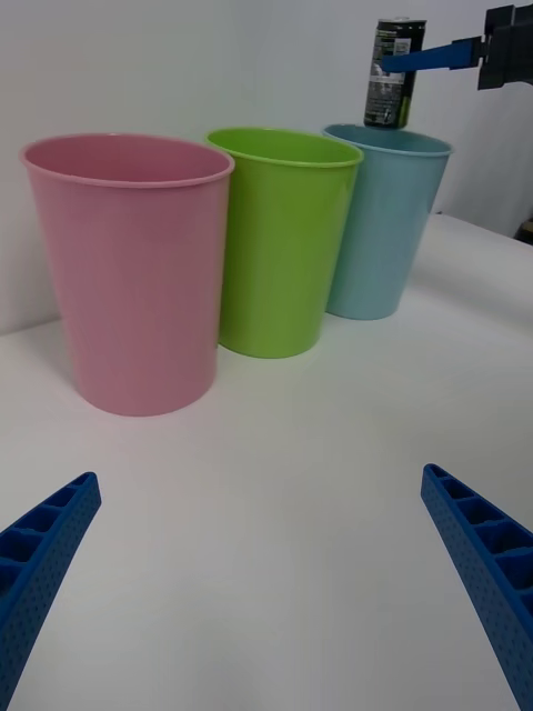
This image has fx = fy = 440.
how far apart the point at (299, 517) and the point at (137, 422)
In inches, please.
I'd say 6.5 in.

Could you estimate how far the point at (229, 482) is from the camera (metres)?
Around 0.361 m.

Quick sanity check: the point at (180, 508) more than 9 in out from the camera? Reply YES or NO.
YES

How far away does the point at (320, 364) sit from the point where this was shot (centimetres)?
The depth is 50.9 cm.

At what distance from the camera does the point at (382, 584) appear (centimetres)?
About 31.6 cm.

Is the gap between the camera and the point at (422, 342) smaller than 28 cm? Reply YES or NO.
NO

